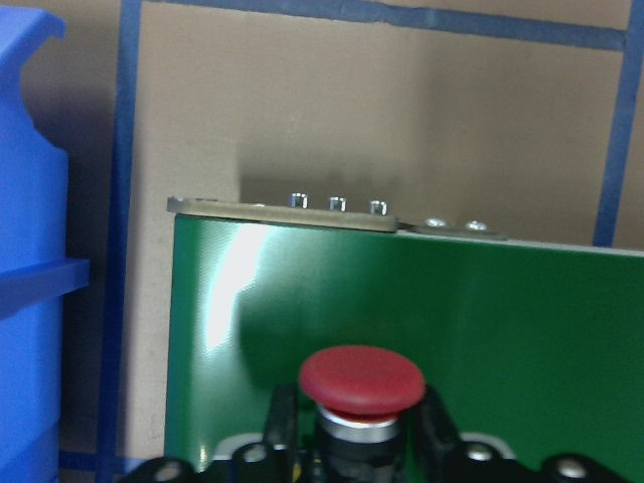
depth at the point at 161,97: 9 inches
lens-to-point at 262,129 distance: 9 inches
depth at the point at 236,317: 7 inches
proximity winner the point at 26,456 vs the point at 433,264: the point at 433,264
